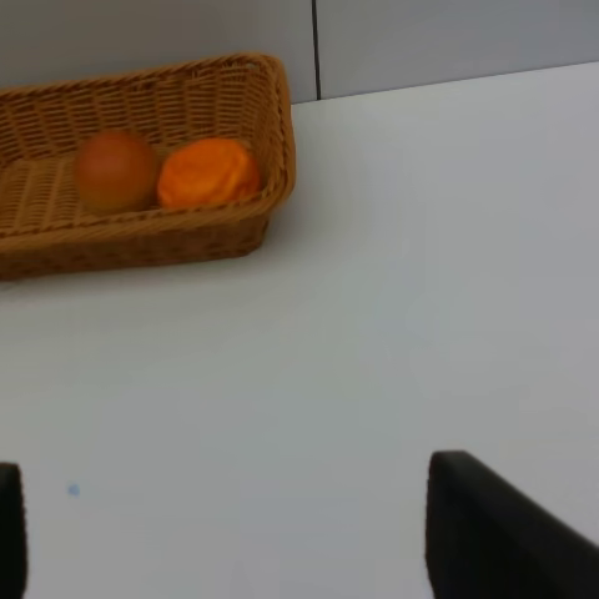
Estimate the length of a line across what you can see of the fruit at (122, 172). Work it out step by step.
Actual size ≈ 6.3 cm
Edges: (74, 172), (157, 172)
Size in the image = 157 − 74 = 83 px
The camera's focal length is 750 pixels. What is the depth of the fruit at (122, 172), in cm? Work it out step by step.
Distance from the camera = focal length × actual size ÷ size in the image = 750 × 6.3 ÷ 83 = 56.9 cm
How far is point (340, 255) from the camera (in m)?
0.531
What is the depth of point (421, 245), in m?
0.526
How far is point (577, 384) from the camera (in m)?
0.432
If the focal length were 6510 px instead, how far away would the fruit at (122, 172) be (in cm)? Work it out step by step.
Distance from the camera = focal length × actual size ÷ size in the image = 6510 × 6.3 ÷ 83 = 494.1 cm
